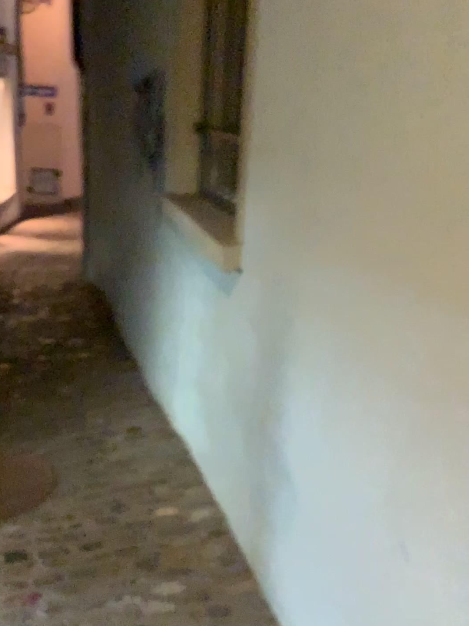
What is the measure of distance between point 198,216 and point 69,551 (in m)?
1.46

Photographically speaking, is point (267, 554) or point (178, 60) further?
point (178, 60)

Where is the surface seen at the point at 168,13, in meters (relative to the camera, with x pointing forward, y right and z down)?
(4.11, -0.38, -1.72)

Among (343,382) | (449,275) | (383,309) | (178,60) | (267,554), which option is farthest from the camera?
(178,60)

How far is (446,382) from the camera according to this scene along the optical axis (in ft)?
4.04

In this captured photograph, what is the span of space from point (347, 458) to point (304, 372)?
0.35 meters

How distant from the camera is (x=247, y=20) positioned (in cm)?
281

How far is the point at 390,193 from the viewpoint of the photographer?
145 centimetres

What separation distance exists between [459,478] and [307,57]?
1.24m

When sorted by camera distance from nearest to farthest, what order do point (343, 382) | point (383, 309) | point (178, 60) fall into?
point (383, 309) → point (343, 382) → point (178, 60)

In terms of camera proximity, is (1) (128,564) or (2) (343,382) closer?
(2) (343,382)

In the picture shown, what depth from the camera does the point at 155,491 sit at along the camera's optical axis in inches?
112

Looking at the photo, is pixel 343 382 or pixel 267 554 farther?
pixel 267 554

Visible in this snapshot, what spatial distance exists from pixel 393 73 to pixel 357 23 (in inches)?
9.8

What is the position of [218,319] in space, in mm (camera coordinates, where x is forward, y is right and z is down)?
(2995, -69, 26)

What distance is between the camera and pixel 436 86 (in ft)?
4.16

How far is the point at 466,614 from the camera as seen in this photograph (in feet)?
3.84

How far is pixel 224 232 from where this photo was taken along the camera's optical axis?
2911 mm

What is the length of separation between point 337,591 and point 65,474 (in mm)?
1570

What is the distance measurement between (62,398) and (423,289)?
2850 millimetres

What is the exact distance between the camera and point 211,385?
3058 mm

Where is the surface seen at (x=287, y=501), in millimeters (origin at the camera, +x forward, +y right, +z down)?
(2074, 155, 550)

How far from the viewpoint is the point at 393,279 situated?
1443 mm
